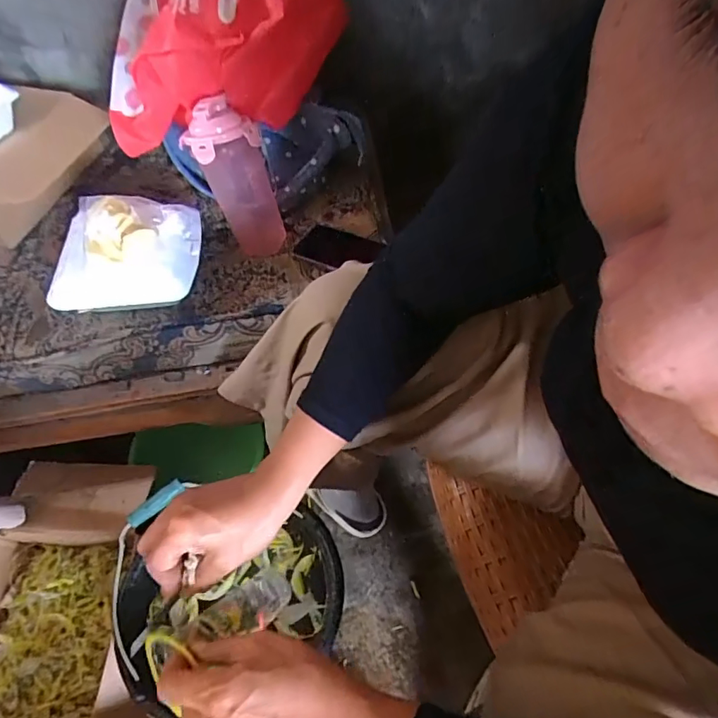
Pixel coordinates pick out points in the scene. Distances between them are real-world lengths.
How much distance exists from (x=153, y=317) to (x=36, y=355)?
155 millimetres

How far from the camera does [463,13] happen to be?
89.9 centimetres

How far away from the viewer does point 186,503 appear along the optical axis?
0.375 metres

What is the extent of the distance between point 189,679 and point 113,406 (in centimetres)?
43.0

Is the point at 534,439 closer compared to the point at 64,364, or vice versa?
the point at 534,439

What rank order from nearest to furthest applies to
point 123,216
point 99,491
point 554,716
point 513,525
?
point 554,716, point 513,525, point 123,216, point 99,491

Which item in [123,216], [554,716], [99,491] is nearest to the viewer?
[554,716]

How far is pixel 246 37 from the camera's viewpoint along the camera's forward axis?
1.807 feet

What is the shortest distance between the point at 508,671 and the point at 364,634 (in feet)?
1.367

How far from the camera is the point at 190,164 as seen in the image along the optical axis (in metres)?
0.745

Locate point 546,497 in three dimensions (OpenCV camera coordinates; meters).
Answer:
(0.193, 0.143, 0.505)

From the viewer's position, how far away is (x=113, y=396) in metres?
0.662

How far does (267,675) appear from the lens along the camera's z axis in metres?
0.328

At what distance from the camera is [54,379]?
65.6 centimetres

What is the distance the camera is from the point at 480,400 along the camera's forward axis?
46.9 centimetres

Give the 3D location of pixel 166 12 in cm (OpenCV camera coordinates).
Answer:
(-21.7, -39.1, 55.3)

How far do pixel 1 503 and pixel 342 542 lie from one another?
515 millimetres

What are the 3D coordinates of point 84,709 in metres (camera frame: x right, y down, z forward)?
(-0.395, 0.505, 0.707)

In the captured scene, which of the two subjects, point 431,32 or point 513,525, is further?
point 431,32

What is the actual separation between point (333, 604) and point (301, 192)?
56.4 centimetres

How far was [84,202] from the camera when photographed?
64.7 centimetres

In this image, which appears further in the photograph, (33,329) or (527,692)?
(33,329)

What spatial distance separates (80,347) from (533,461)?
0.570 meters
